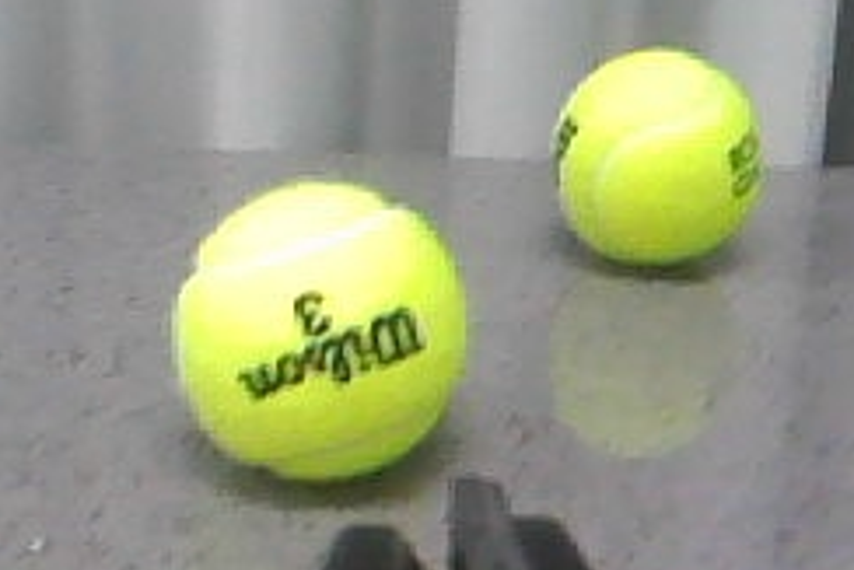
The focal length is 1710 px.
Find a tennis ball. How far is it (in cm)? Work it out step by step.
Pixel: (323, 305)
Edge pixels: (173, 330), (467, 330)
Size in pixels = 467 - 173 = 294 px
Real size ≈ 6.6 cm
Distance from the camera = focal length × real size / size in pixels = 1710 × 6.6 / 294 = 38.4 cm
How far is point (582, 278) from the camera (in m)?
0.547
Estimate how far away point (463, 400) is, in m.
0.448
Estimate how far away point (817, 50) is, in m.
0.664
